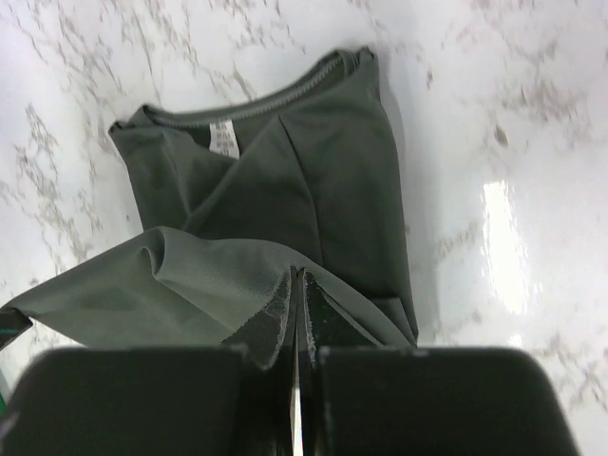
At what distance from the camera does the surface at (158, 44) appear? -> 28.8 cm.
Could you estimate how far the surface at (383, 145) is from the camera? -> 24.0 cm.
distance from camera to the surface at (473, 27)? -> 21.4 cm.
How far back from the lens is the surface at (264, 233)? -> 28.1 cm.
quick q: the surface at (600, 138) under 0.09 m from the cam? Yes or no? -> No.
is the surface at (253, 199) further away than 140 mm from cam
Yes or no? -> Yes.
